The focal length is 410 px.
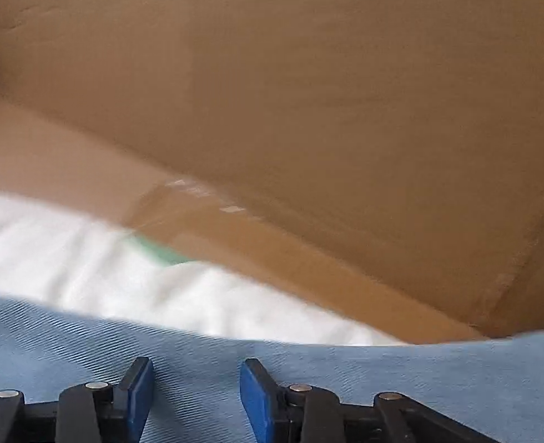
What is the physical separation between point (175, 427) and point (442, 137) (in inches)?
6.29

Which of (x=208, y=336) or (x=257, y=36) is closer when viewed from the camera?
(x=208, y=336)

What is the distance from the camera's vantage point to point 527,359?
0.506 feet

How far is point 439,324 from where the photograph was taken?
0.211 meters

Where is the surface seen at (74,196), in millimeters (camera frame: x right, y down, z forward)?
(-140, -21, 272)

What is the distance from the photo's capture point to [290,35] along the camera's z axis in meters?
0.188

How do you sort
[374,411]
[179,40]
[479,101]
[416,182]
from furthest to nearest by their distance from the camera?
1. [179,40]
2. [416,182]
3. [479,101]
4. [374,411]

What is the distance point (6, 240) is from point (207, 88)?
0.492 feet

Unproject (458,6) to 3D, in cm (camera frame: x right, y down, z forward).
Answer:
(7.5, -8.4, 13.4)

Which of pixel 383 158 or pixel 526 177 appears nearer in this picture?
pixel 526 177

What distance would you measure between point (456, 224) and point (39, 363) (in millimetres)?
202

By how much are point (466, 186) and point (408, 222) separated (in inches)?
1.63

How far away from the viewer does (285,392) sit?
101mm

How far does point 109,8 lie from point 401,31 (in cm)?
19.5

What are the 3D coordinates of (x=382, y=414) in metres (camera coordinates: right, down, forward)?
(0.026, 0.042, 0.084)

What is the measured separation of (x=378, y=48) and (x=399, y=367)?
0.133 meters

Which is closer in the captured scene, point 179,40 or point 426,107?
point 426,107

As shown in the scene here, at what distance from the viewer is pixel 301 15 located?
178 millimetres

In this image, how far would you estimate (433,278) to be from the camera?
0.709 ft

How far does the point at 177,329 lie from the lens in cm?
16.9

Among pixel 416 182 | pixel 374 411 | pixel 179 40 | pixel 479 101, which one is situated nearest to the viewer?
pixel 374 411

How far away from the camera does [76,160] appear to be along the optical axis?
0.308m

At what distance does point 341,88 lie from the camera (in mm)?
189
